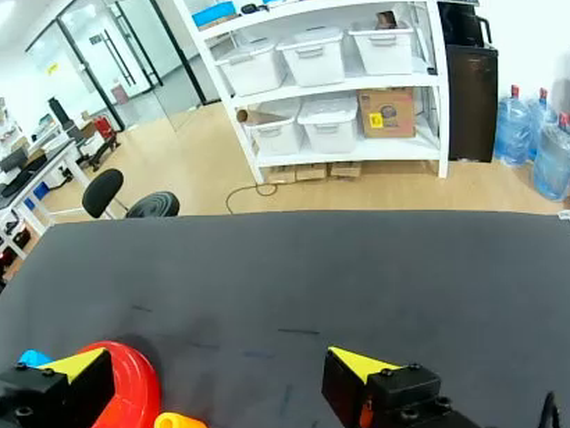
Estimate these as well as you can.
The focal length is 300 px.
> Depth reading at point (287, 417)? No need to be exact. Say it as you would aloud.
Twenty-two centimetres
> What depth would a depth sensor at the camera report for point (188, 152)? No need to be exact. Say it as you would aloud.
Two hundred fifty centimetres
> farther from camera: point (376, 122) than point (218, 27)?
Yes
